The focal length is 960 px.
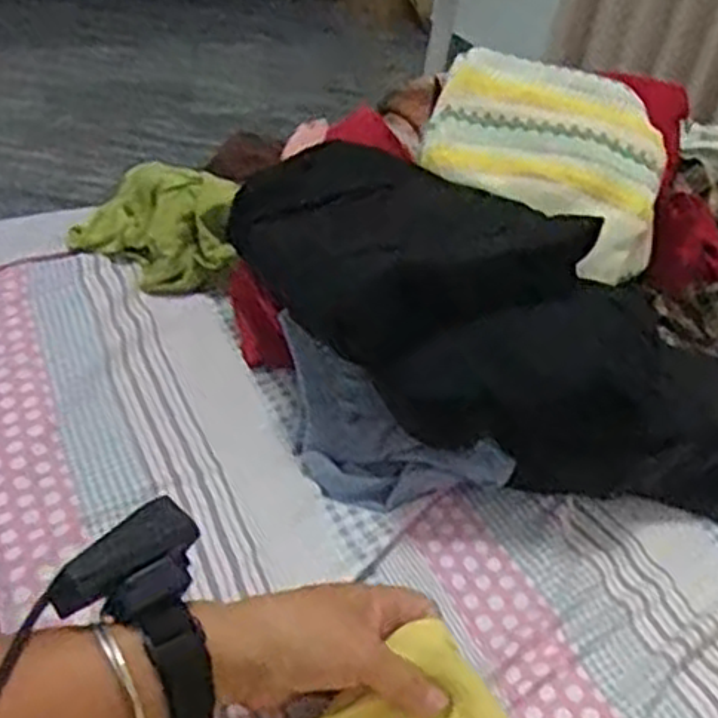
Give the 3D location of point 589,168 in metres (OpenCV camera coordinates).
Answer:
(0.182, -0.151, 0.755)

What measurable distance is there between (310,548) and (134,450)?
0.443ft

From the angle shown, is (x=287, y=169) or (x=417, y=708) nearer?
(x=417, y=708)

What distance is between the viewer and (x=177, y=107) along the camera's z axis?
2.68 m

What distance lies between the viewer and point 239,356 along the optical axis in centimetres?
75.7

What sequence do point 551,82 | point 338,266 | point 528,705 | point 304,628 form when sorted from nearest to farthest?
point 304,628 → point 528,705 → point 338,266 → point 551,82

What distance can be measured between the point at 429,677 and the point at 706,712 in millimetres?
185

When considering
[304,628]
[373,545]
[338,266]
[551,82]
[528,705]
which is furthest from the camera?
[551,82]

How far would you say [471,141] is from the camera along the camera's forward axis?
78.7 centimetres

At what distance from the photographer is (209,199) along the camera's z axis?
786mm

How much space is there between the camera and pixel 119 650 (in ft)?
1.38

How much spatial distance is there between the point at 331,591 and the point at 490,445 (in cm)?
21.1

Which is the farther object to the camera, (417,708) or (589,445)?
(589,445)

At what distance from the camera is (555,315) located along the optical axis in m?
0.64

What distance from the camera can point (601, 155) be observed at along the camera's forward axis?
29.77 inches

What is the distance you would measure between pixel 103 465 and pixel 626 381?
358 millimetres

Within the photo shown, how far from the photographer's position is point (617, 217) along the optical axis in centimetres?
73.3

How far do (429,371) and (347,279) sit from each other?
0.367ft

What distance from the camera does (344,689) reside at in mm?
478

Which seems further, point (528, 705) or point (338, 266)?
point (338, 266)

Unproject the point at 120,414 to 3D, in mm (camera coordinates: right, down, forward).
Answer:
(-166, 39, 662)

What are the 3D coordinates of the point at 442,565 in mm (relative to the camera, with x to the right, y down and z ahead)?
(53, 131, 620)

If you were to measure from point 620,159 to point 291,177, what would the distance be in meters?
0.26
